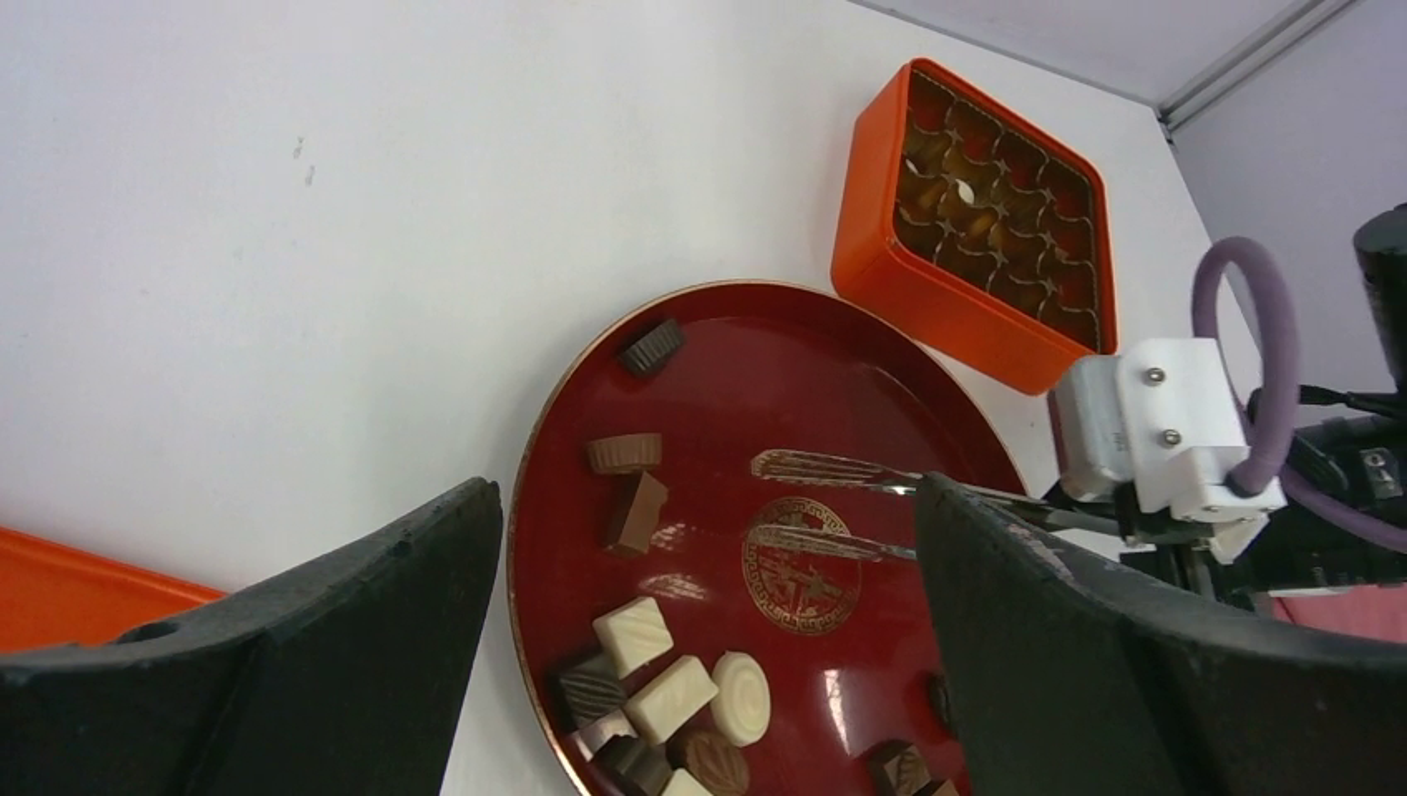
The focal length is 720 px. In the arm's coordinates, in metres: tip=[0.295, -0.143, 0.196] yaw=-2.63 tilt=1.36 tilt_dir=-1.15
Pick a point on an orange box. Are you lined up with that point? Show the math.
Orange box: pixel (999, 199)
Going straight down, the gripper lands at: (533, 618)
Gap right in the image ~ 0.291 m
Gap up in the image ~ 0.302 m
Image right, in the arm's axes = (cos(yaw), sin(yaw)) = (cos(-2.63), sin(-2.63)) = (-0.872, -0.490)
Image up, in the arm's axes = (-sin(yaw), cos(yaw)) = (0.490, -0.872)
Move = gap right * image right + gap up * image up = 0.291 * (-0.872, -0.490) + 0.302 * (0.490, -0.872) = (-0.106, -0.406) m
Goal = tip + move = (0.295, -0.143) + (-0.106, -0.406) = (0.189, -0.549) m
Distance to move = sqrt((-0.106)**2 + (-0.406)**2) = 0.420 m
Lined up (within 0.02 m)? 0.420 >= 0.02, so no
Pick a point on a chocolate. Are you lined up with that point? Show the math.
Chocolate: pixel (705, 753)
Going straight down, the gripper lands at: (533, 618)
Gap right in the image ~ 0.076 m
Gap up in the image ~ -0.049 m
Image right, in the arm's axes = (cos(yaw), sin(yaw)) = (cos(-2.63), sin(-2.63)) = (-0.872, -0.490)
Image up, in the arm's axes = (-sin(yaw), cos(yaw)) = (0.490, -0.872)
Move = gap right * image right + gap up * image up = 0.076 * (-0.872, -0.490) + (-0.049) * (0.490, -0.872) = (-0.090, 0.005) m
Goal = tip + move = (0.295, -0.143) + (-0.090, 0.005) = (0.205, -0.138) m
Distance to move = sqrt((-0.090)**2 + 0.005**2) = 0.090 m
Lined up (within 0.02 m)? 0.090 >= 0.02, so no
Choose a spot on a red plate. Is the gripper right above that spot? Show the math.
Red plate: pixel (793, 373)
Going straight down, the gripper lands at: (533, 618)
Gap right in the image ~ 0.133 m
Gap up in the image ~ 0.145 m
Image right, in the arm's axes = (cos(yaw), sin(yaw)) = (cos(-2.63), sin(-2.63)) = (-0.872, -0.490)
Image up, in the arm's axes = (-sin(yaw), cos(yaw)) = (0.490, -0.872)
Move = gap right * image right + gap up * image up = 0.133 * (-0.872, -0.490) + 0.145 * (0.490, -0.872) = (-0.045, -0.192) m
Goal = tip + move = (0.295, -0.143) + (-0.045, -0.192) = (0.250, -0.335) m
Distance to move = sqrt((-0.045)**2 + (-0.192)**2) = 0.197 m
Lined up (within 0.02 m)? 0.197 >= 0.02, so no
